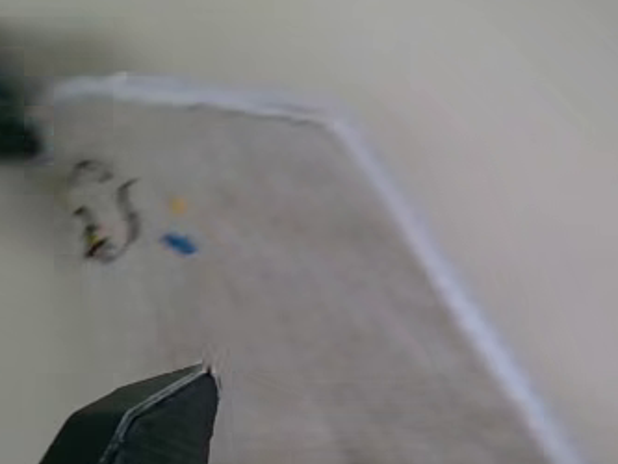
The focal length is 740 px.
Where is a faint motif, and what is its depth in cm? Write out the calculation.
Pixel: (106, 210)
Opposite edges: (71, 213), (132, 206)
Size in pixels = √((132 - 71)² + (213 - 206)²) = 61 px
Real size ≈ 1.9 cm
Distance = focal length × real size / size in pixels = 740 × 1.9 / 61 = 23.0 cm
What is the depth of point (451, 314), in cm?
23.6
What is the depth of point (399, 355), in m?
0.219
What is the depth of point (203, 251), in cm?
23.1
